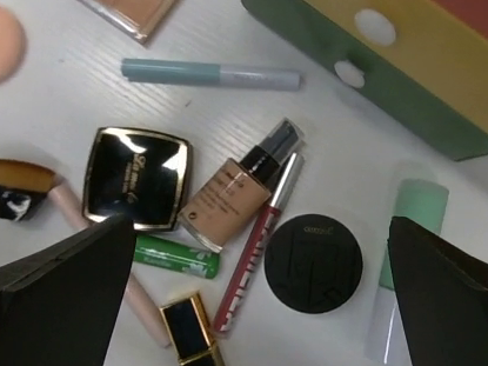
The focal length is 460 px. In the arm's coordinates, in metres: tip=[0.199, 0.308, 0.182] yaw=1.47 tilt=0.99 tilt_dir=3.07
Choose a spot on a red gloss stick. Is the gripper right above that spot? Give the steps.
Red gloss stick: at (252, 253)
Spot straight below the gripper: (278, 226)
Error right in the image ≈ -0.017 m
Error up in the image ≈ -0.018 m
Image right, in the arm's axes = (cos(yaw), sin(yaw)) = (cos(1.47), sin(1.47)) = (0.101, 0.995)
Image up, in the arm's axes = (-sin(yaw), cos(yaw)) = (-0.995, 0.101)
Move = error right · image right + error up · image up = -0.017 · (0.101, 0.995) + (-0.018) · (-0.995, 0.101) = (0.016, -0.019) m
Target = tip + move = (0.199, 0.308) + (0.016, -0.019) = (0.215, 0.289) m
Length of the move = √(0.016² + (-0.019)²) = 0.025 m
Lined up (within 0.02 m)? 0.025 ≥ 0.02, so no
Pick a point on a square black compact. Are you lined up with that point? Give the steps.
Square black compact: at (138, 168)
Spot straight below the gripper: (278, 226)
Error right in the image ≈ -0.091 m
Error up in the image ≈ 0.037 m
Image right, in the arm's axes = (cos(yaw), sin(yaw)) = (cos(1.47), sin(1.47)) = (0.101, 0.995)
Image up, in the arm's axes = (-sin(yaw), cos(yaw)) = (-0.995, 0.101)
Move = error right · image right + error up · image up = -0.091 · (0.101, 0.995) + 0.037 · (-0.995, 0.101) = (-0.046, -0.087) m
Target = tip + move = (0.199, 0.308) + (-0.046, -0.087) = (0.153, 0.221) m
Length of the move = √((-0.046)² + (-0.087)²) = 0.098 m
Lined up (within 0.02 m)? 0.098 ≥ 0.02, so no
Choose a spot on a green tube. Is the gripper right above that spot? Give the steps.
Green tube: at (161, 253)
Spot straight below the gripper: (278, 226)
Error right in the image ≈ -0.075 m
Error up in the image ≈ -0.018 m
Image right, in the arm's axes = (cos(yaw), sin(yaw)) = (cos(1.47), sin(1.47)) = (0.101, 0.995)
Image up, in the arm's axes = (-sin(yaw), cos(yaw)) = (-0.995, 0.101)
Move = error right · image right + error up · image up = -0.075 · (0.101, 0.995) + (-0.018) · (-0.995, 0.101) = (0.010, -0.076) m
Target = tip + move = (0.199, 0.308) + (0.010, -0.076) = (0.209, 0.232) m
Length of the move = √(0.010² + (-0.076)²) = 0.077 m
Lined up (within 0.02 m)? 0.077 ≥ 0.02, so no
